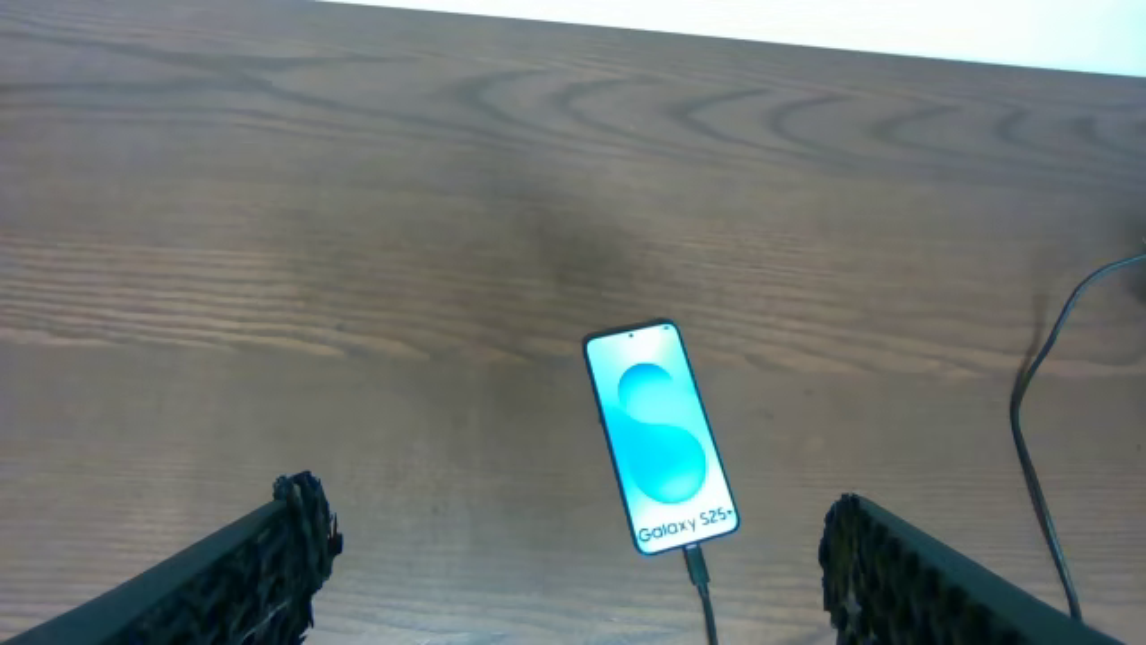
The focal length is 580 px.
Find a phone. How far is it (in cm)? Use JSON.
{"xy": [654, 420], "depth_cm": 42.2}
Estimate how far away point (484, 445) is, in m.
0.410
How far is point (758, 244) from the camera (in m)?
0.498
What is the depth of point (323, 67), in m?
0.525
